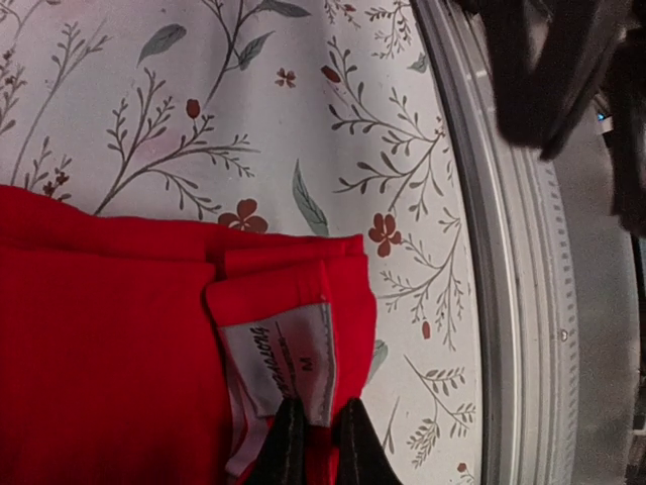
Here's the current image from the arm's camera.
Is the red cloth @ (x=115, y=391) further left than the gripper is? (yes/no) Yes.
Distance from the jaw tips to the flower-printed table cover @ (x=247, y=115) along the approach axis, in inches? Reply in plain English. Roughly 2.8 in ahead of the tips.
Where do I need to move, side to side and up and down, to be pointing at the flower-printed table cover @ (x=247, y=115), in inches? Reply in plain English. 1.1 in to the left and 3.0 in up should do it.
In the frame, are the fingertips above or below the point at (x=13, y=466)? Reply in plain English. In the frame, the fingertips are above the point at (x=13, y=466).
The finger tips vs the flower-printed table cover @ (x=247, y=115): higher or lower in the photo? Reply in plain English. The finger tips are lower in the photo.
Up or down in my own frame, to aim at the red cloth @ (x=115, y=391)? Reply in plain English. Direction: up.
